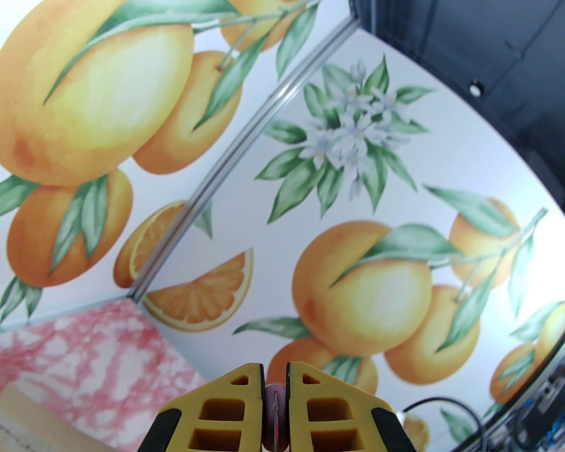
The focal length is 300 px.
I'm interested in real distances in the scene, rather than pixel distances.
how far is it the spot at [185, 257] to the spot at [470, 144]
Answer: 74.3 cm
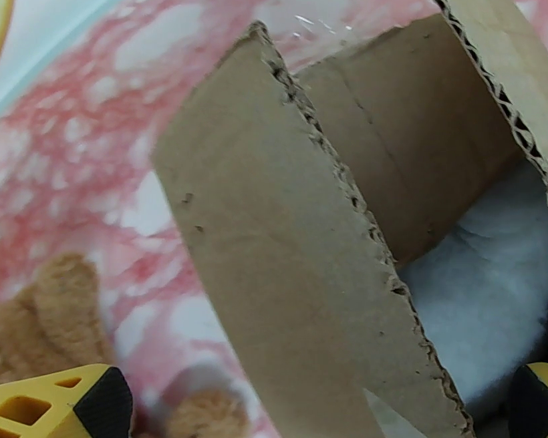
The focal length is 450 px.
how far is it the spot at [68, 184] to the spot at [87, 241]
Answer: 5.0 cm
